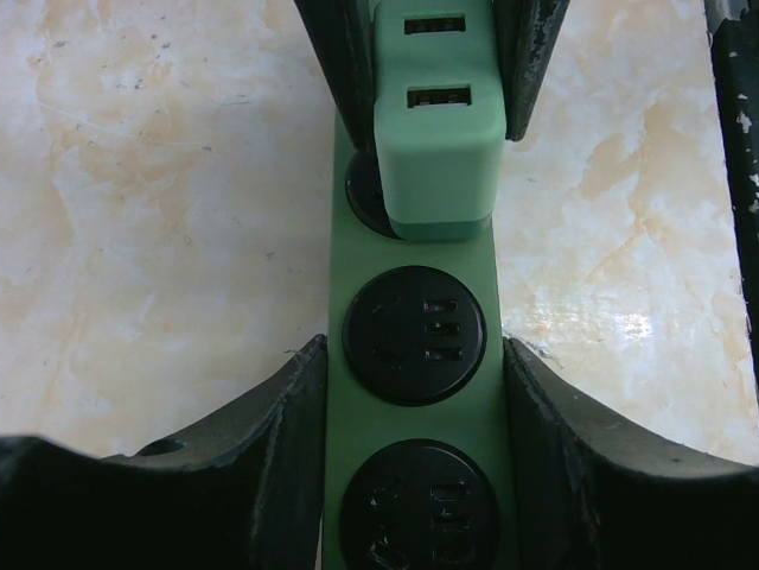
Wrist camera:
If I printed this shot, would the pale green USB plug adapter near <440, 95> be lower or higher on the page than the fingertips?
higher
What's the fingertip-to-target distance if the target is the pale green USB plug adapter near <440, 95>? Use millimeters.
75
